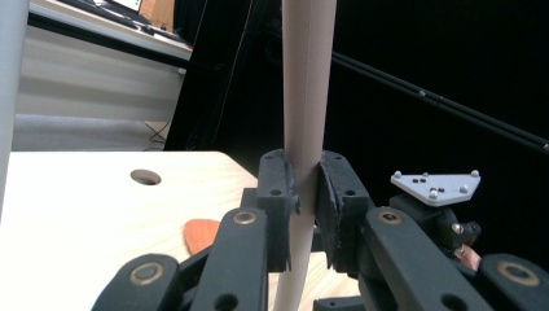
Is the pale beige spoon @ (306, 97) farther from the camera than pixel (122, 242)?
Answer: Nope.
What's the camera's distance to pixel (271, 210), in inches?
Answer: 3.1 in.
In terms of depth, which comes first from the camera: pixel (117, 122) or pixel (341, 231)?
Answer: Pixel (341, 231).
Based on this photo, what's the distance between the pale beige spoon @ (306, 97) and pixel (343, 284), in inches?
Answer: 16.4 in.
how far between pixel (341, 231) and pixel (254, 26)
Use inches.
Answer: 54.1 in.
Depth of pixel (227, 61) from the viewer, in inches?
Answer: 53.2 in.
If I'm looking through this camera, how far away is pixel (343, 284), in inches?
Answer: 16.8 in.
